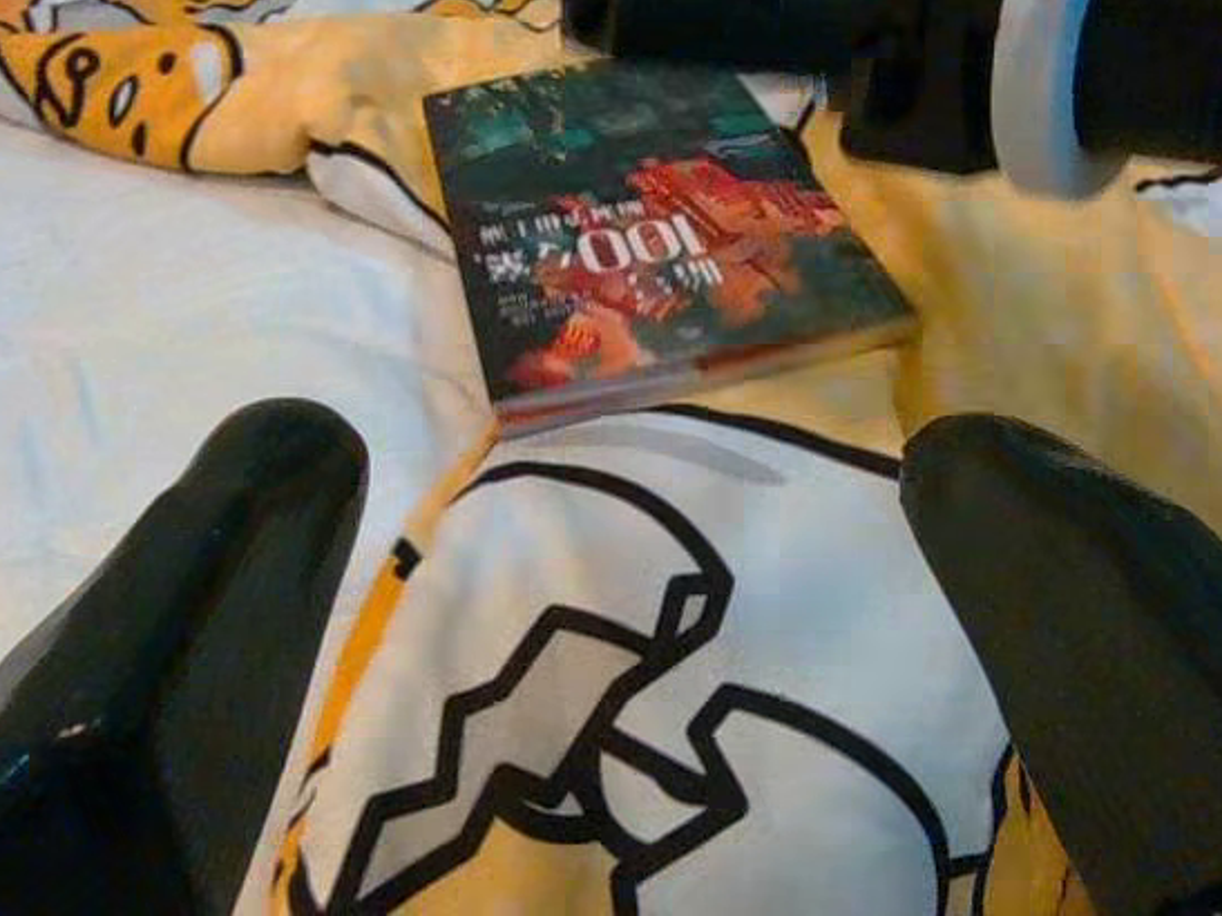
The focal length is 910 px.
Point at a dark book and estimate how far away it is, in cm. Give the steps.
Location: (664, 235)
Endpoints: (459, 265), (818, 182)
Size in pixels = √((818 − 459)² + (265 − 182)²) = 368 px
Actual size ≈ 13.9 cm
Distance = focal length × actual size / size in pixels = 910 × 13.9 / 368 = 34.4 cm
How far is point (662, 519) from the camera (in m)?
0.253
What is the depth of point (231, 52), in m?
0.432
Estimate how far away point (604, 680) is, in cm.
22.5
